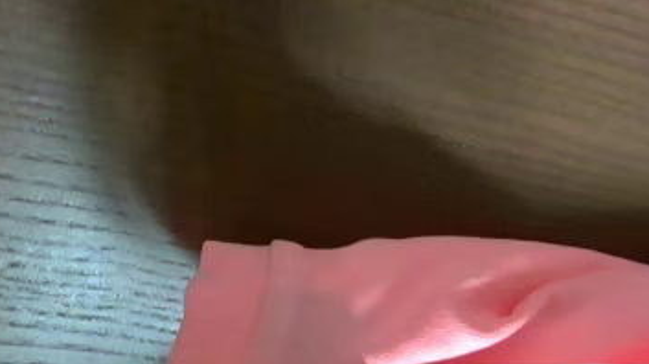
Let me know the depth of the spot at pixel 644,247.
17.8 cm.
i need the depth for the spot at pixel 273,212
14.9 cm.
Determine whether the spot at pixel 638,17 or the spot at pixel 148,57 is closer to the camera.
The spot at pixel 148,57.
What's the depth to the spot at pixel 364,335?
13.4 cm.
